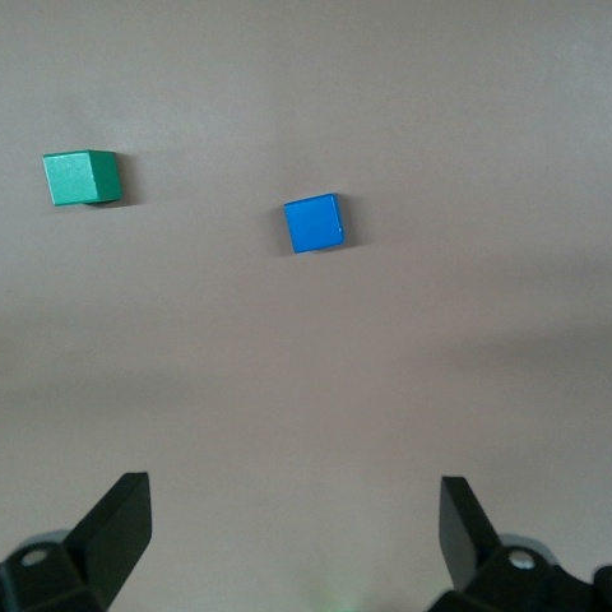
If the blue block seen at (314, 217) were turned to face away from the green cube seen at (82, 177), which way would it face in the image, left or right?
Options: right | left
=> right
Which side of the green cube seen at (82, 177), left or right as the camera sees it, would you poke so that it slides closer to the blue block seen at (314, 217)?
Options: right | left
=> left
